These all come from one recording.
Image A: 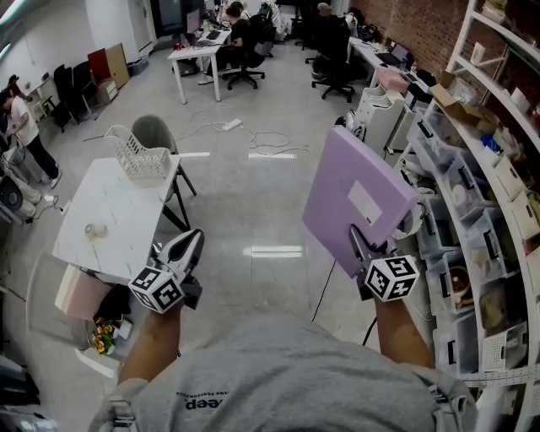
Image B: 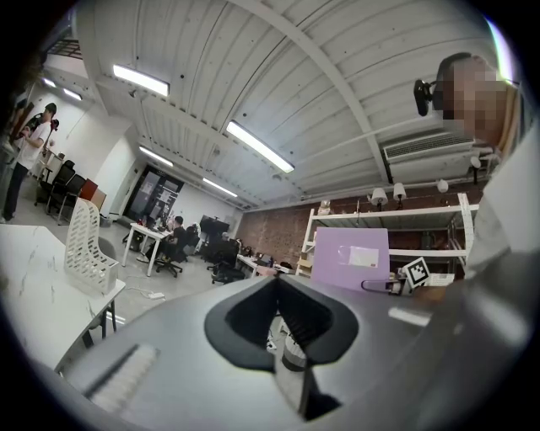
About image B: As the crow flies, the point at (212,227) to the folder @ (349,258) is 18.5 feet.
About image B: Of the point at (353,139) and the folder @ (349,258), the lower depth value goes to the folder @ (349,258).
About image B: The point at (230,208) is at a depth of 18.8 feet.
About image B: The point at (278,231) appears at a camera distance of 11.8 feet.
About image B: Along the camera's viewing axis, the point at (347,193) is 7.6 feet out.
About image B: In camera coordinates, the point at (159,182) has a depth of 13.3 feet.
